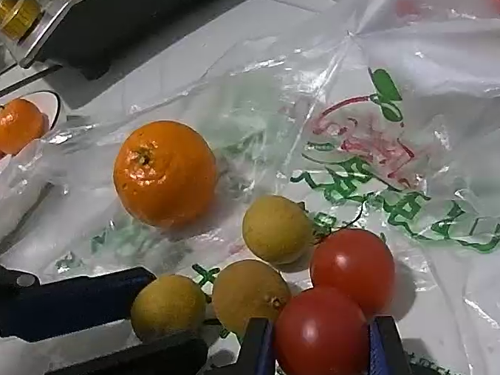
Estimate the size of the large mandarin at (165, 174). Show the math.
Physical size ≈ 4.5 cm
Endpoints: (158, 228), (173, 121)
Size in pixels = √((173 − 158)² + (228 − 121)²) = 108 px
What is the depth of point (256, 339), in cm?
10.9
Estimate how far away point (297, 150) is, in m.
0.192
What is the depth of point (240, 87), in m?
0.202
